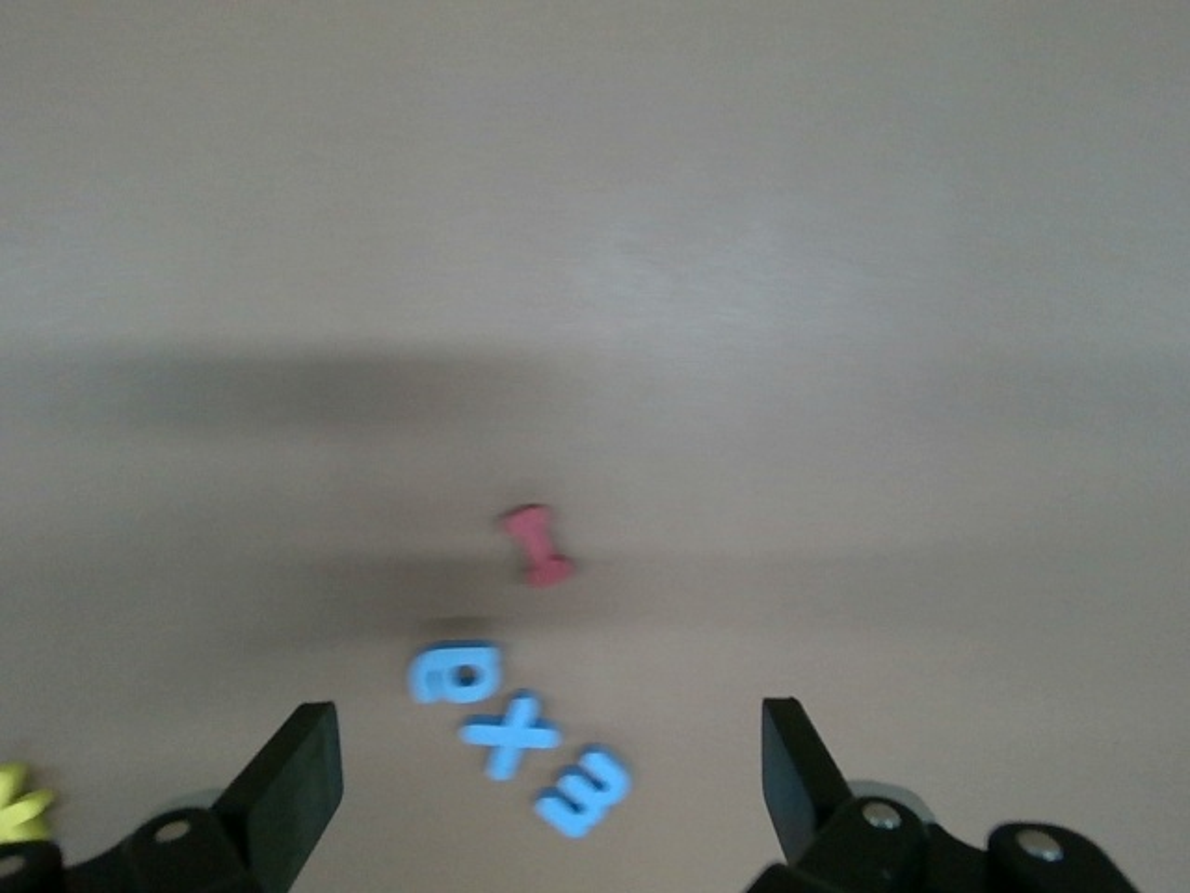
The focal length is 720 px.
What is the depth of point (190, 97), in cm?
25.6
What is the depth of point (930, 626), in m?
0.312
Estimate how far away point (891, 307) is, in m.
0.289
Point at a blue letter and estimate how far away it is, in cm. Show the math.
Pixel: (452, 670)
Edge pixels: (409, 672), (499, 672)
Apparent span = 499 - 409 = 90 px
True span: about 3.6 cm
Distance from the camera = focal length * true span / apparent span = 720 * 3.6 / 90 = 28.8 cm
